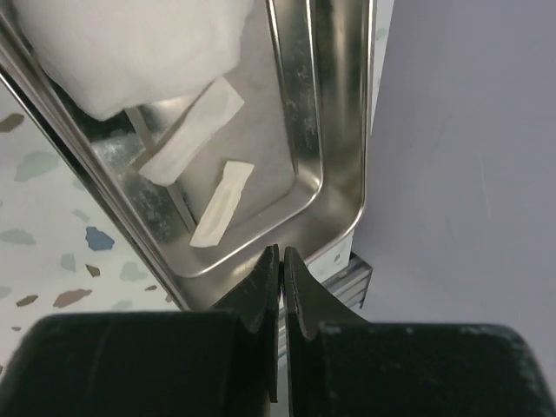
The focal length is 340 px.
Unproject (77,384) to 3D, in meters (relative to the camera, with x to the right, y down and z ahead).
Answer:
(-0.018, 0.015, 0.030)

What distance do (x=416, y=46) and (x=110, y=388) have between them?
307 mm

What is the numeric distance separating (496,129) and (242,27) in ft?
0.651

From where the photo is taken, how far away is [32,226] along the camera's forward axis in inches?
6.78

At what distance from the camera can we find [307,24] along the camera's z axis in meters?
0.203

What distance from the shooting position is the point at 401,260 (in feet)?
1.327

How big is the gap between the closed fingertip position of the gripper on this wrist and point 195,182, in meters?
0.094

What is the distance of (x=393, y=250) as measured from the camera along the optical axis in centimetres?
40.7

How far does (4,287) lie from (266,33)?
0.198 meters

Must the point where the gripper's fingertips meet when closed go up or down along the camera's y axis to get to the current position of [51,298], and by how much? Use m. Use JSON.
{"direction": "down", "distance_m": 0.033}

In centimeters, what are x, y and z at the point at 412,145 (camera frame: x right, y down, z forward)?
(11.9, -6.4, 31.8)

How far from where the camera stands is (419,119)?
299 mm

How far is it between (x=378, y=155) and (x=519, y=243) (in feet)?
0.495

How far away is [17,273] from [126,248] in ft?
0.183

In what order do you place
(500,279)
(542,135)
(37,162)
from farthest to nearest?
(500,279) → (542,135) → (37,162)

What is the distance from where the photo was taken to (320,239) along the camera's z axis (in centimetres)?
28.2

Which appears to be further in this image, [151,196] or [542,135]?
[542,135]

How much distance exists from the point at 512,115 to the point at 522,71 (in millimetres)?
29

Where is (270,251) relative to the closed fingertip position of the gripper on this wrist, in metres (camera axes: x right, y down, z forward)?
(-0.004, -0.003, -0.013)

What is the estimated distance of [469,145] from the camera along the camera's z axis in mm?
273

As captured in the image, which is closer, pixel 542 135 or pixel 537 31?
pixel 537 31

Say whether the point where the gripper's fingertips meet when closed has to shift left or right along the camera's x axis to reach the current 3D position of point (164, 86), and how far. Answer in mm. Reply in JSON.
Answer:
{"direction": "left", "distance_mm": 54}

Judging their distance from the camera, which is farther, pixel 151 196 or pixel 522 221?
pixel 522 221

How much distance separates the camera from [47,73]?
0.133 metres

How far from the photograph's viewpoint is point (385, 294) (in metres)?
0.463

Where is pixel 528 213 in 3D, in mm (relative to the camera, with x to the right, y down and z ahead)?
(186, 0, 257)

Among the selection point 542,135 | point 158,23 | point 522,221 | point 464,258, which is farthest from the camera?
point 464,258
